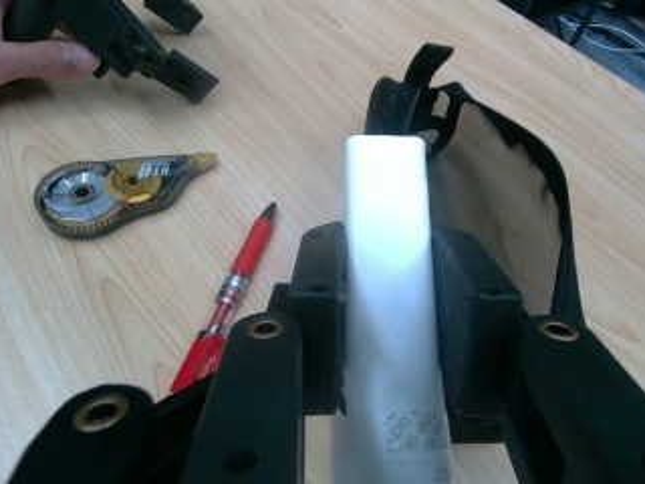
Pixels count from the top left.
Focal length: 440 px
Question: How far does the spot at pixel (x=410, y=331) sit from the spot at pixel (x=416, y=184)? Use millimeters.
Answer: 40 mm.

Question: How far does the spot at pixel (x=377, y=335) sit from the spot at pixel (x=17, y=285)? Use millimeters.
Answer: 218 mm.

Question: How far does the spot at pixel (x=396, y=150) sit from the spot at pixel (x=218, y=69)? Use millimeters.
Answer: 276 mm.

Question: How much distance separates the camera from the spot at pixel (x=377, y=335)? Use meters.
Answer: 0.09 m.

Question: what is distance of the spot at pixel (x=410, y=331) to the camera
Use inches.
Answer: 4 in.

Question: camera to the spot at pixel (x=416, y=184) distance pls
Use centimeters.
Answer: 11 cm.

